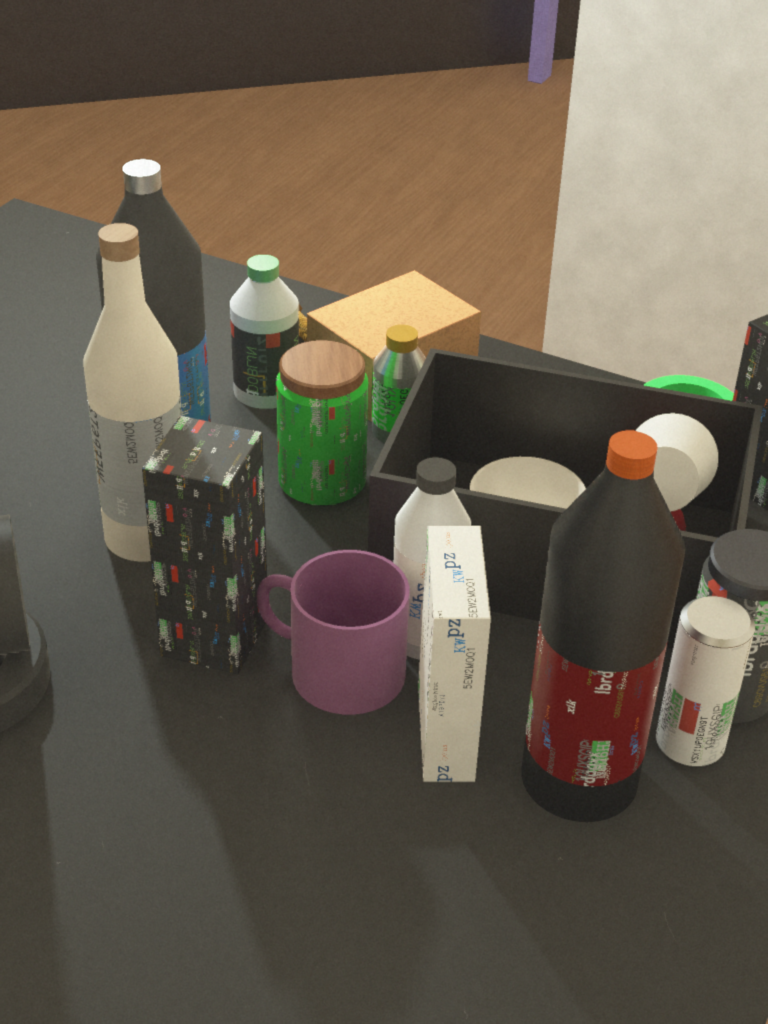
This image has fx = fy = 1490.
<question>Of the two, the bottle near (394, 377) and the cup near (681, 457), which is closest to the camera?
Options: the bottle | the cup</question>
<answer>the cup</answer>
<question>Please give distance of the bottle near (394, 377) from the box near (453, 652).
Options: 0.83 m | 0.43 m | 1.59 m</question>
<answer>0.43 m</answer>
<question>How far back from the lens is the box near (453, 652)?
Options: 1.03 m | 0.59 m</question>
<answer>1.03 m</answer>
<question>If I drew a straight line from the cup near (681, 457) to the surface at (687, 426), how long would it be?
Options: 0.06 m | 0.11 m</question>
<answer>0.06 m</answer>
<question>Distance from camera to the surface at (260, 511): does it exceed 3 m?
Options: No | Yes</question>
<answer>No</answer>
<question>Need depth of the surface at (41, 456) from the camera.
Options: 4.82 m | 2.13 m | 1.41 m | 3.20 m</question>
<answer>1.41 m</answer>
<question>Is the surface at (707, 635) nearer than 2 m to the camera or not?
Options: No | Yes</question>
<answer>Yes</answer>
